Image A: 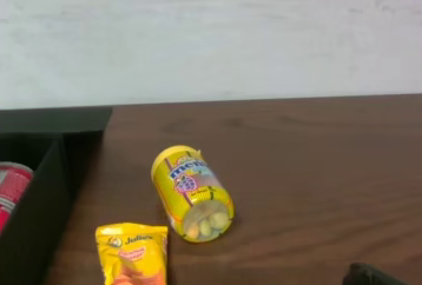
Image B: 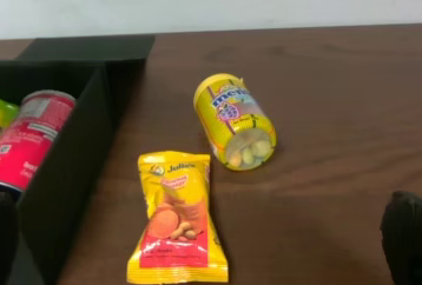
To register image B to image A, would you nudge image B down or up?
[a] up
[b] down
b

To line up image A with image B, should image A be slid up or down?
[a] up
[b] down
a

